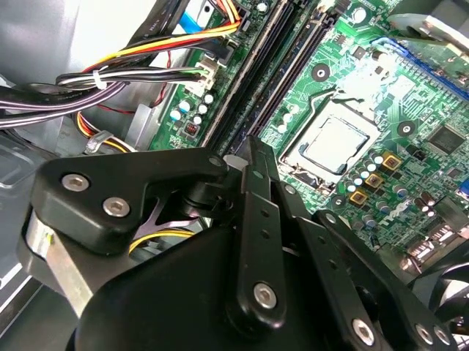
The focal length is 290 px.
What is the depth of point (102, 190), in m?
0.076
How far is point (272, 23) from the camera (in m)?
0.166
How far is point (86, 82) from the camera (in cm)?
15.2
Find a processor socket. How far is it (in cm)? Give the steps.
Location: (335, 135)
Edge pixels: (298, 178), (357, 112)
Apparent span = √((357 - 298)² + (178 - 112)²) = 89 px
Real span ≈ 6.5 cm
Depth = focal length × real span / apparent span = 290 × 6.5 / 89 = 21.2 cm
